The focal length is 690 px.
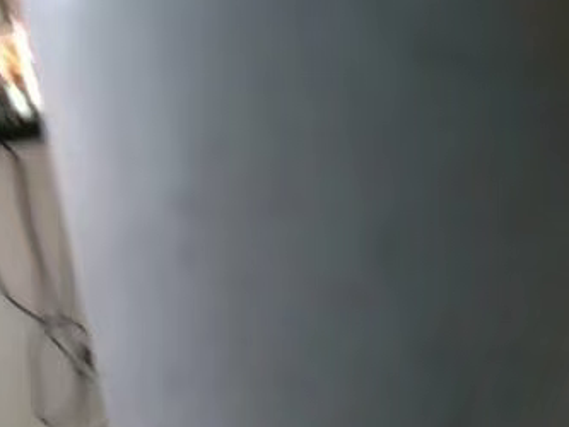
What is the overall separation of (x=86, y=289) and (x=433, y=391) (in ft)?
0.11

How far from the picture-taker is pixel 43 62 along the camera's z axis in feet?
0.19

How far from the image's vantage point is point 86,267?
61 millimetres

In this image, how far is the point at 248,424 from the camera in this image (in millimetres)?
53

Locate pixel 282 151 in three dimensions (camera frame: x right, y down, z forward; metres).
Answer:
(0.000, -0.004, 0.047)

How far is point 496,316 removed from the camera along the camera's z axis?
4.7cm

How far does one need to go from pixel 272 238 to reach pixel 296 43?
0.043 ft

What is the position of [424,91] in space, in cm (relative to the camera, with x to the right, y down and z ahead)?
(0.9, -0.7, 4.3)

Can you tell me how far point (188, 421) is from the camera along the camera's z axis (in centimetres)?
5.6

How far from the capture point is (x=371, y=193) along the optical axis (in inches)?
1.80

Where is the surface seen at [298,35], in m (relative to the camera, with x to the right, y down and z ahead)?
(0.001, -0.011, 0.044)

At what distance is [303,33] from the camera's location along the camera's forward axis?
4.4 centimetres

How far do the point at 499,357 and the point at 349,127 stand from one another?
0.063 ft

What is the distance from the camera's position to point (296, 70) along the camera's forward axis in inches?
1.77

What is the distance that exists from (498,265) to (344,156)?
0.041 ft

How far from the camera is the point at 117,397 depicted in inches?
2.44

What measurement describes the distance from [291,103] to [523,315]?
0.02 metres
